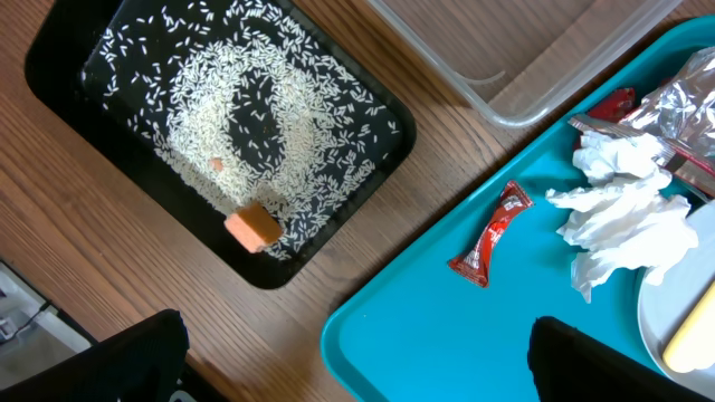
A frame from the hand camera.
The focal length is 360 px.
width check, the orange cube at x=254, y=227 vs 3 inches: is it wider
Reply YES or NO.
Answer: NO
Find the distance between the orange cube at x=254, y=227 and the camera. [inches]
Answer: 11.4 inches
